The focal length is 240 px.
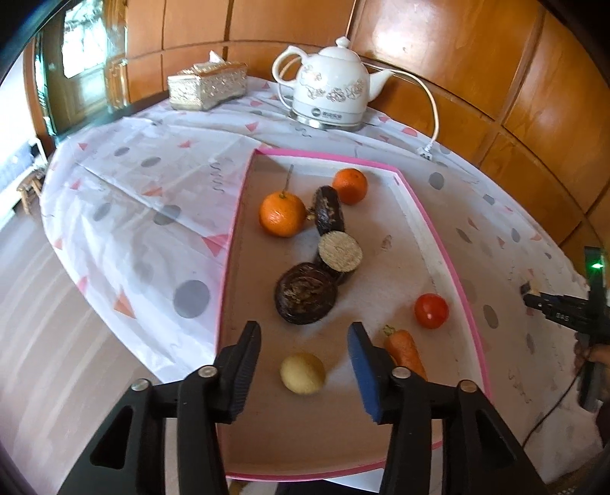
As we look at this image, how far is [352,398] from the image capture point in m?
0.136

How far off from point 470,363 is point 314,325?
0.134 m

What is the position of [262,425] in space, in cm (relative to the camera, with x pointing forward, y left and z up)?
(11.9, 2.5, -9.9)

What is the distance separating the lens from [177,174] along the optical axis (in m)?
0.252

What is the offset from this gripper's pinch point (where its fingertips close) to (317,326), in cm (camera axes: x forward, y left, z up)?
(3.4, -1.0, -0.9)

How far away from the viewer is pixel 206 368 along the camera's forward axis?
0.244 feet

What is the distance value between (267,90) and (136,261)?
1.846 feet

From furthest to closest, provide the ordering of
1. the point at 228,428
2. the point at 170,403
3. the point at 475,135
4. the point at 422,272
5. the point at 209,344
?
the point at 475,135
the point at 422,272
the point at 209,344
the point at 228,428
the point at 170,403

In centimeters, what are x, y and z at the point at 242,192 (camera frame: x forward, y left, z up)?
(19.8, 5.4, 6.5)

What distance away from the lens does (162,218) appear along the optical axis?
0.665 feet

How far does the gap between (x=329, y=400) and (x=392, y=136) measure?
0.519 m

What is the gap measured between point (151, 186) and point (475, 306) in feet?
1.316

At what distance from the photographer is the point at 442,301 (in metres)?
0.165

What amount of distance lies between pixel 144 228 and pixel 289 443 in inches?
8.77

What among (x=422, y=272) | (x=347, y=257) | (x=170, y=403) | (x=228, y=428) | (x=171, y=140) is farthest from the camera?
(x=171, y=140)

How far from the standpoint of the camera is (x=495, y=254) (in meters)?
0.273

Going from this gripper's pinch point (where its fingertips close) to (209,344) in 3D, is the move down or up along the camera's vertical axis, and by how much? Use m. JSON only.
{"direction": "down", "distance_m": 0.021}

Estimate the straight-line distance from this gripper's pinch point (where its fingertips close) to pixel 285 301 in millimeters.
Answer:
26

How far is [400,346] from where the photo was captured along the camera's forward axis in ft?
0.469

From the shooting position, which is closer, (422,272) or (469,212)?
(422,272)

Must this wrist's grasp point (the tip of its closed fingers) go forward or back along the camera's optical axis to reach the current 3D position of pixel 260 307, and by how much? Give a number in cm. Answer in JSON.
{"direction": "forward", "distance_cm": 3.6}

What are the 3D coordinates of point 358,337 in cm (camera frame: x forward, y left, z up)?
(9.7, -2.4, -3.2)

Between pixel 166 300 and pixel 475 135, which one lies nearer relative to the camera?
pixel 166 300

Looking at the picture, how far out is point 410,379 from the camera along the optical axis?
6.9 cm

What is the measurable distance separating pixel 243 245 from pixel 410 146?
0.434 m

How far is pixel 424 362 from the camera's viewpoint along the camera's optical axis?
0.515 ft

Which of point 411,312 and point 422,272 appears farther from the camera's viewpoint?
point 422,272
